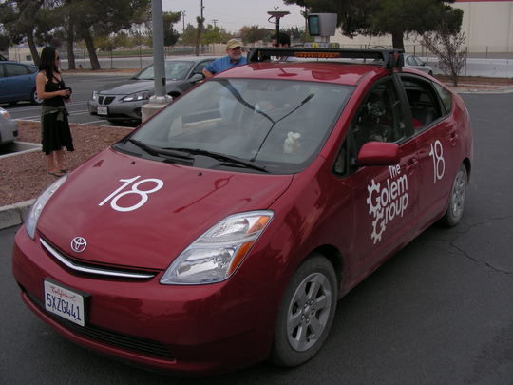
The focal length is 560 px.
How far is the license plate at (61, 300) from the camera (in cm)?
269.2
